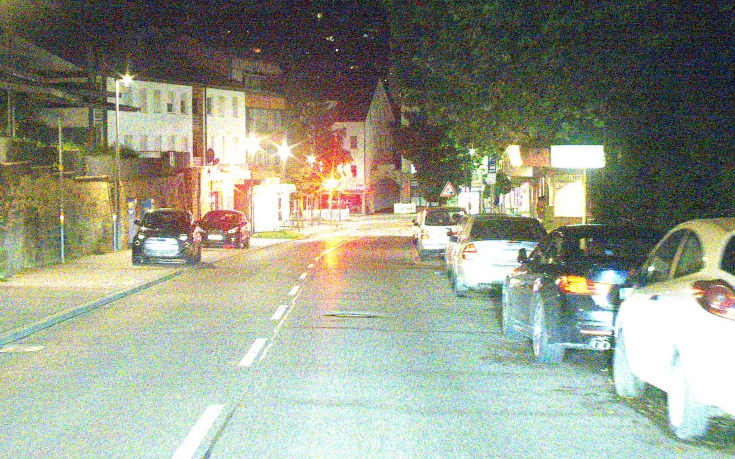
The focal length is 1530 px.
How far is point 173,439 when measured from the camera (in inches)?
402

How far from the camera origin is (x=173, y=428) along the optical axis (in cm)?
1078

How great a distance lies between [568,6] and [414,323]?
476 cm

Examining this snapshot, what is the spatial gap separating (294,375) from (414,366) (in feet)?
4.81

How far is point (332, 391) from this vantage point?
12.9 metres

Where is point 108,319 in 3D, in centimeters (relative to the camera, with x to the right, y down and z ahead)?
(-376, 130, 2216)

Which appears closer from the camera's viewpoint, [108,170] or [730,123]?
[730,123]

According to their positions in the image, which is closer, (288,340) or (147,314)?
(288,340)

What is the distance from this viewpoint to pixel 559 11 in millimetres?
20296

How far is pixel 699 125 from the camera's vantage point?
29785mm

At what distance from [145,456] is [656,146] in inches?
938

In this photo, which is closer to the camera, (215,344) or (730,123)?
(215,344)

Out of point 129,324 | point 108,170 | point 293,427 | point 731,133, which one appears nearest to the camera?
point 293,427

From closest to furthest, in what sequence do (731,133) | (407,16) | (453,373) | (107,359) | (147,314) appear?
(453,373), (107,359), (147,314), (731,133), (407,16)

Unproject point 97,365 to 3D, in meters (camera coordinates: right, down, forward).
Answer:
(-2.77, 1.38, 15.63)

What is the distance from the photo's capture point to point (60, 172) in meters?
41.0

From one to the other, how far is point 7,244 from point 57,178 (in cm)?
1015

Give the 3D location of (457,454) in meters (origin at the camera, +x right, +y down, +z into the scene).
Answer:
(0.58, 1.42, 9.74)

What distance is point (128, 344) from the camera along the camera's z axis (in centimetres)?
1796

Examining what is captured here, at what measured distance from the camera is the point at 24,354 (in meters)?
17.2

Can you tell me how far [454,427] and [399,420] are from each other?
18.4 inches

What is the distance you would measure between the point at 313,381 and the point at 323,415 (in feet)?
8.09

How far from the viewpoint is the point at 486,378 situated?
46.4ft
